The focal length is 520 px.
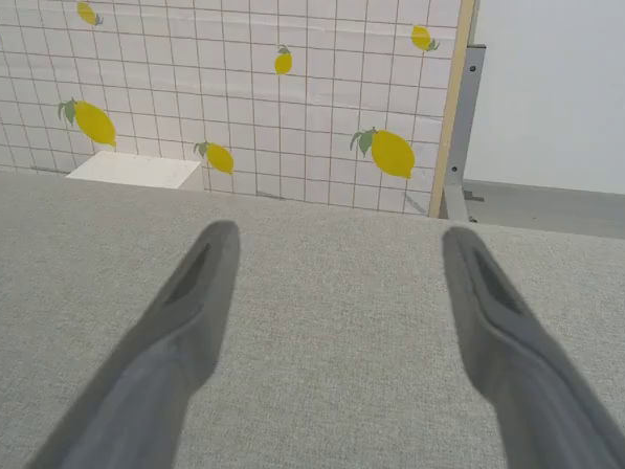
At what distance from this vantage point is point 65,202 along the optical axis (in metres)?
0.46

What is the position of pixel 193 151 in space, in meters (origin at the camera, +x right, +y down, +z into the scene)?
(-0.232, -0.164, 1.008)

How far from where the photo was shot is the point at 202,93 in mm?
938

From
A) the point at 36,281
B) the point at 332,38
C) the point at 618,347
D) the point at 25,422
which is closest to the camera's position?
the point at 25,422

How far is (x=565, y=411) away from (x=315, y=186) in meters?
0.93

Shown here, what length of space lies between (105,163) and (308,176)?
1.310ft

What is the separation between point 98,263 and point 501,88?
86.1 centimetres

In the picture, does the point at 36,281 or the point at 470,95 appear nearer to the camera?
the point at 36,281

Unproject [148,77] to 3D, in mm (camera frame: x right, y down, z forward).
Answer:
(-303, -290, 942)

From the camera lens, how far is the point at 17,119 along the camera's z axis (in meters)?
1.05

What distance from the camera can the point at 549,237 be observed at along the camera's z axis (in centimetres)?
43.6

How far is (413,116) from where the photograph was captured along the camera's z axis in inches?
34.73

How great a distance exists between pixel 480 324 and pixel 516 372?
1.1 centimetres

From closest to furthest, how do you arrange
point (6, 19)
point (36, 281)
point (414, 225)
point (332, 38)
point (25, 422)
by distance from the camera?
1. point (25, 422)
2. point (36, 281)
3. point (414, 225)
4. point (332, 38)
5. point (6, 19)

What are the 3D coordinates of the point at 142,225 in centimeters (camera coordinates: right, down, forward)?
(-13.8, -0.8, 42.6)

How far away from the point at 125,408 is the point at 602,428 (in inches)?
2.42

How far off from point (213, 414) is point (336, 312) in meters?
0.10

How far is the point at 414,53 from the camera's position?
824mm

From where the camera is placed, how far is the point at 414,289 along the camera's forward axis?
362 mm

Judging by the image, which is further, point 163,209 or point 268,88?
point 268,88

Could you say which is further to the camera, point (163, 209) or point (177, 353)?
point (163, 209)

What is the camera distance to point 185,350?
85 mm

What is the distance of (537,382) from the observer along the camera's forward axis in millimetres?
73
